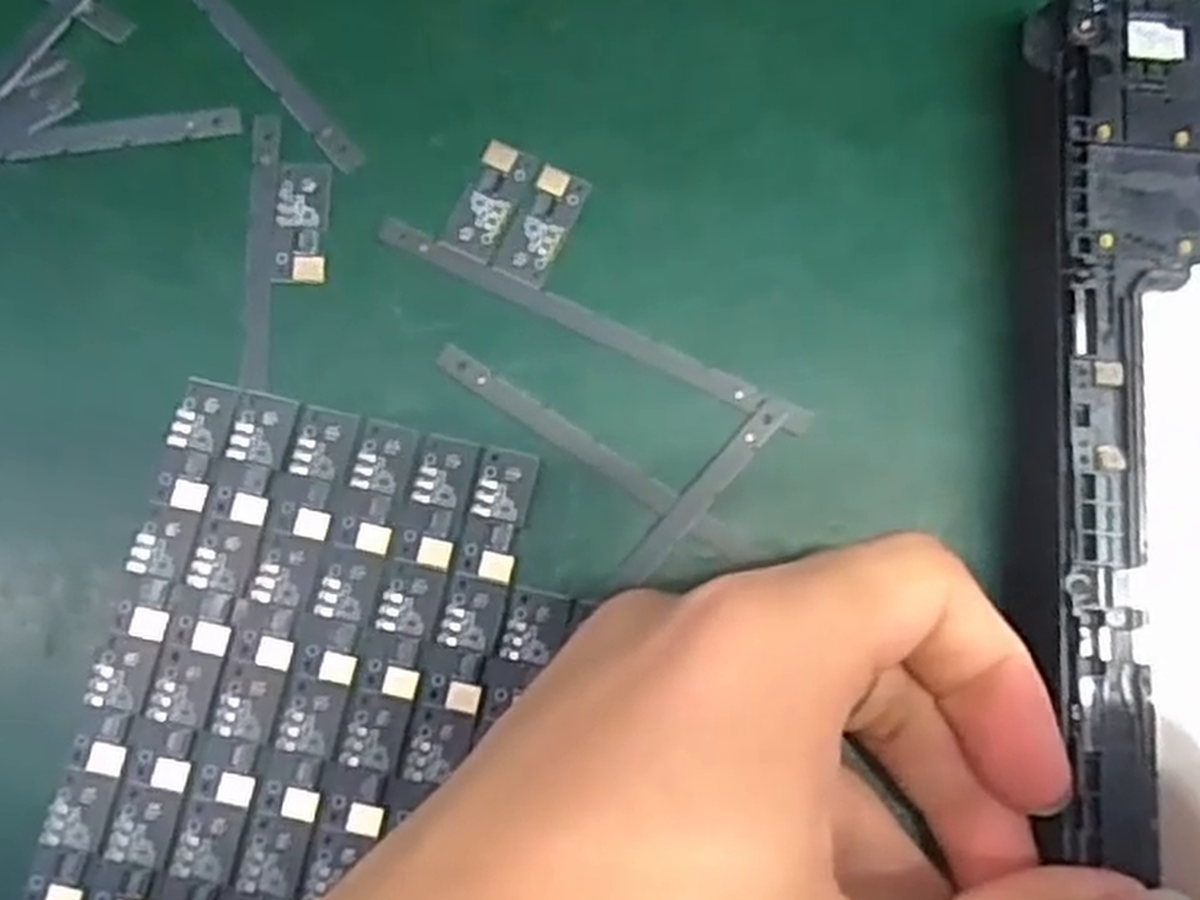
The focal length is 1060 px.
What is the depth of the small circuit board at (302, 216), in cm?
21.8
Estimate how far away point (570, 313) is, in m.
0.21
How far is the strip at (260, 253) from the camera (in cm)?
21.6
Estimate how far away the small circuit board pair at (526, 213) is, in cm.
22.0
